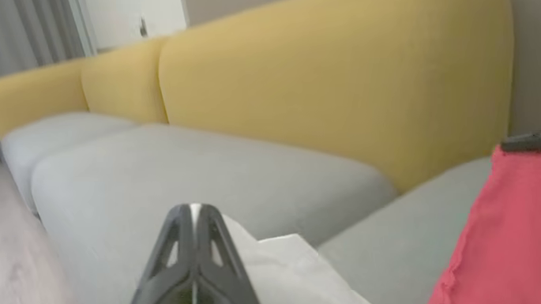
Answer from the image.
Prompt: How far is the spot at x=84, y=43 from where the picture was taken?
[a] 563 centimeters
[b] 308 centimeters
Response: b

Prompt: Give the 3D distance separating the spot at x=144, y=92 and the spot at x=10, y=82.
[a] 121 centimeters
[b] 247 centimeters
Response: a

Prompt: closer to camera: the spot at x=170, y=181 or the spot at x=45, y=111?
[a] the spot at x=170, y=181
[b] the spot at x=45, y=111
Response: a

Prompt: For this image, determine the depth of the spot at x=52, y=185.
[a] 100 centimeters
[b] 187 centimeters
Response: a

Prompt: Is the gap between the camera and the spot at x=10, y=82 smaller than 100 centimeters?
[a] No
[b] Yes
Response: a

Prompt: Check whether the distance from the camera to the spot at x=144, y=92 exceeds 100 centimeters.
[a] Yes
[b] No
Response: a

